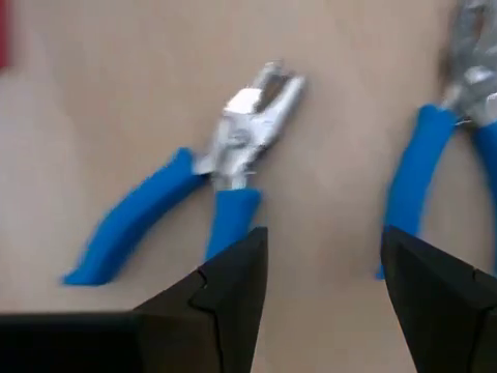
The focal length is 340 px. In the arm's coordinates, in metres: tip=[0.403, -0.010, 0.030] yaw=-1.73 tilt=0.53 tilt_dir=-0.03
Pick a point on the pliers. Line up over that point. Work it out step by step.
Pliers: pixel (258, 109)
Where the gripper would land: (327, 241)
Error right in the picture ≈ -0.031 m
Error up in the picture ≈ 0.061 m
Picture right, in the arm's axes = (cos(yaw), sin(yaw)) = (cos(-1.73), sin(-1.73)) = (-0.159, -0.987)
Picture up, in the arm's axes = (-sin(yaw), cos(yaw)) = (0.987, -0.159)
Move = error right × picture right + error up × picture up = -0.031 × (-0.159, -0.987) + 0.061 × (0.987, -0.159) = (0.065, 0.021) m
New position = tip + move = (0.403, -0.010) + (0.065, 0.021) = (0.468, 0.011) m
Distance to move = √(0.065² + 0.021²) = 0.068 m
Lined up to begin with (within 0.02 m)? 0.068 ≥ 0.02, so no
